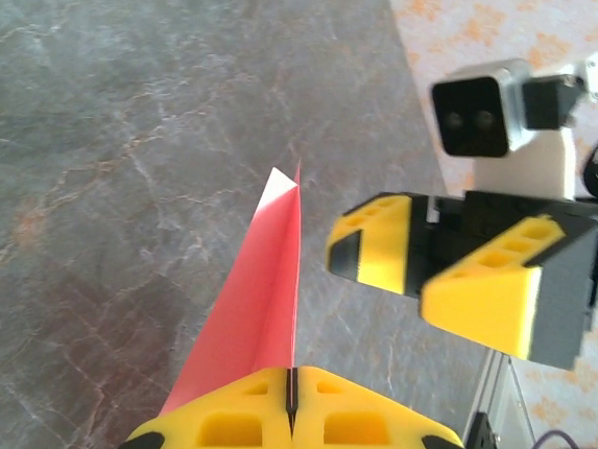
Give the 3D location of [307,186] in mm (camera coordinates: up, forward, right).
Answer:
(30, 325, 6)

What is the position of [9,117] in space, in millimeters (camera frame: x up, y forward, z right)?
(43, 162, -117)

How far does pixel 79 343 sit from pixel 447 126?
0.20 metres

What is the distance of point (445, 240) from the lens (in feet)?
0.78

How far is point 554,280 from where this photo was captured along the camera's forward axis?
0.15 m

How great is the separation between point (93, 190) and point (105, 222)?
0.051 feet

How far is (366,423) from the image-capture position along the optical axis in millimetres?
70

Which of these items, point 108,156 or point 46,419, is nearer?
point 46,419

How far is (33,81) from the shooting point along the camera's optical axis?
17.3 cm

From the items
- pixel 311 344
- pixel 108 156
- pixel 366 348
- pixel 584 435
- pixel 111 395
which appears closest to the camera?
pixel 111 395

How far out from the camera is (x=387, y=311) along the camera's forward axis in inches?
15.35

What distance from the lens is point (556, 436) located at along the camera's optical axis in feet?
2.31

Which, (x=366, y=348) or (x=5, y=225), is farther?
(x=366, y=348)

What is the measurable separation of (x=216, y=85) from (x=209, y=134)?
0.04 m

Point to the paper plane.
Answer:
[256,298]

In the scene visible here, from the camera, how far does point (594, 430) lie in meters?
0.68

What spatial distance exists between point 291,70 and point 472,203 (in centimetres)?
19.4

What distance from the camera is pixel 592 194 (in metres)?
0.23
